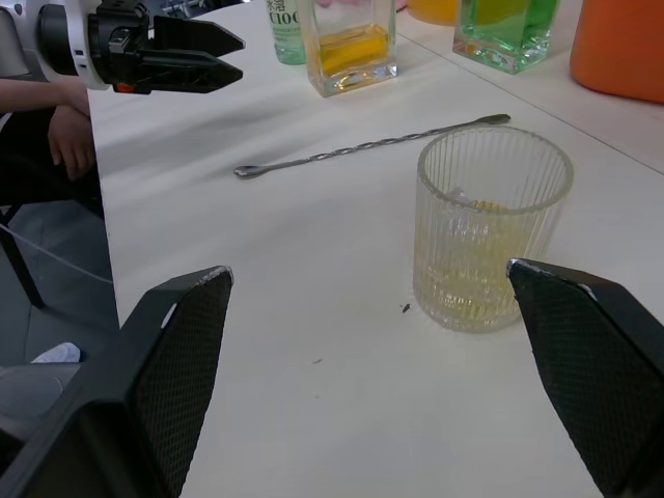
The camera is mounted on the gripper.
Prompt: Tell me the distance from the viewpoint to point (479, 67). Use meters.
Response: approx. 0.437 m

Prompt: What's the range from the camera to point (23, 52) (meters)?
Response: approx. 0.283 m

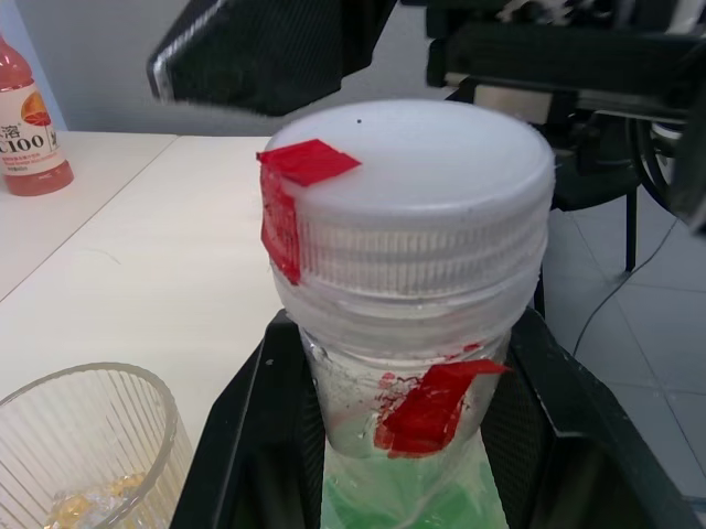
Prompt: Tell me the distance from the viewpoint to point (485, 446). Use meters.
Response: approx. 0.076 m

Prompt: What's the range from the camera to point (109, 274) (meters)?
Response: approx. 0.353 m

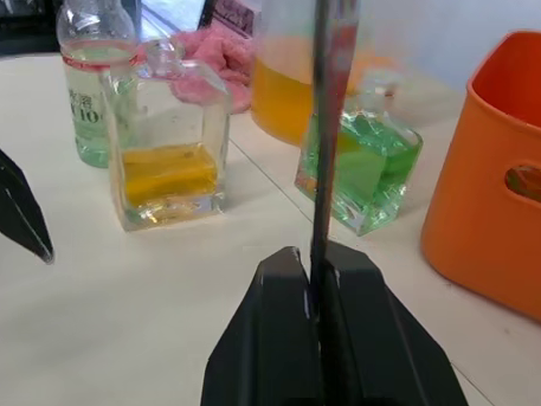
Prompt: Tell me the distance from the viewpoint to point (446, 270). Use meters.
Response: approx. 0.364 m

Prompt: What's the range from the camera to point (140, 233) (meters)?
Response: approx. 0.368 m

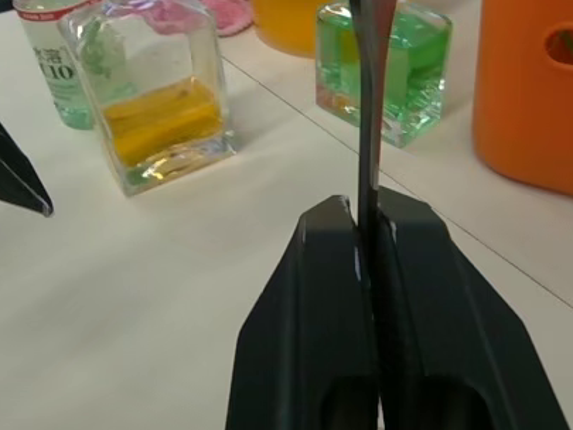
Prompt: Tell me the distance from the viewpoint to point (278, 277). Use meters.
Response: approx. 0.076 m

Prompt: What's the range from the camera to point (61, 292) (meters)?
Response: approx. 0.327 m

